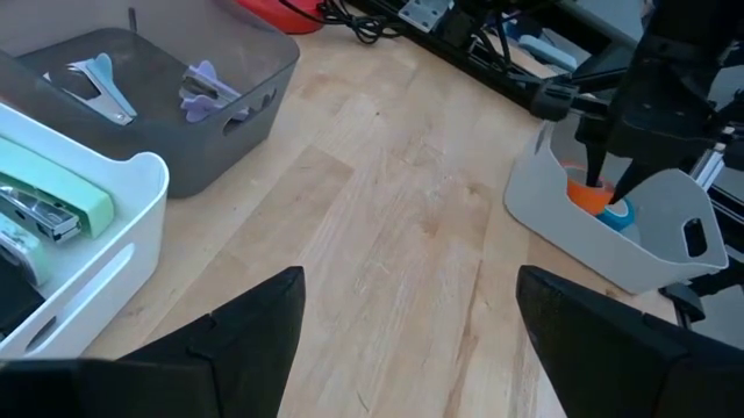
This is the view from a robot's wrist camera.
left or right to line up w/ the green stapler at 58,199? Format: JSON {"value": "left"}
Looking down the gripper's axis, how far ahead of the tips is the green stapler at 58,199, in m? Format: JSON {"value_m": 0.10}
